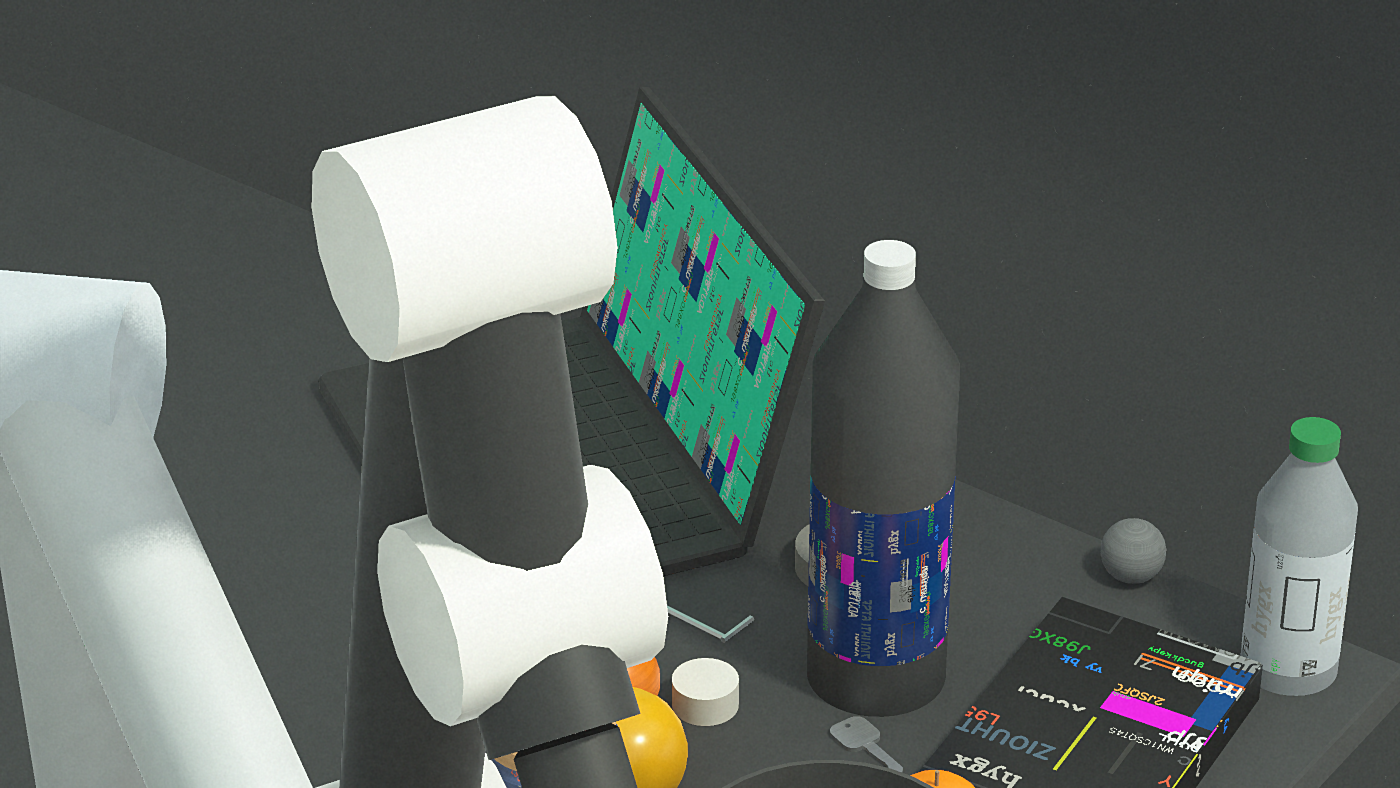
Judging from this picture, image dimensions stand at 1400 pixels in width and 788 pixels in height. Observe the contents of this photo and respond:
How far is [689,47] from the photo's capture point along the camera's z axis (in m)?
2.732

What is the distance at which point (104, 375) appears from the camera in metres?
1.623

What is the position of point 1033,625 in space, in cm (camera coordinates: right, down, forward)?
(21.5, 14.9, 226.4)

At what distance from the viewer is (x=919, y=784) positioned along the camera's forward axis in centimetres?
198.6

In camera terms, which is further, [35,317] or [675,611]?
[675,611]

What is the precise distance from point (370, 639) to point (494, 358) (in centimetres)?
23.8

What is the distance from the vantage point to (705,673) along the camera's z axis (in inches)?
86.19

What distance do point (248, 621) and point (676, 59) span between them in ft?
2.248

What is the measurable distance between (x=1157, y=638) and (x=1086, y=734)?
10.8 centimetres

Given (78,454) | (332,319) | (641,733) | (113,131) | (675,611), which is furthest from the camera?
(113,131)

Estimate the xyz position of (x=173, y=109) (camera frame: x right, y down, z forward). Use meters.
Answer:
(-0.474, -0.256, 3.165)

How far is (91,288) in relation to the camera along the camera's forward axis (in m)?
1.649

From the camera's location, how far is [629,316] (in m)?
2.476

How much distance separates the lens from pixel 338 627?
226.3cm

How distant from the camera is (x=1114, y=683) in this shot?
2168mm

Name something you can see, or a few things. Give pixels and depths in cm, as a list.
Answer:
- ball [1133,550]: 227.3 cm
- bottle [1301,565]: 214.7 cm

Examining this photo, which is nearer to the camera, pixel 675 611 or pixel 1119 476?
pixel 675 611

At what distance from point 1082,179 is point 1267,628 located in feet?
1.572
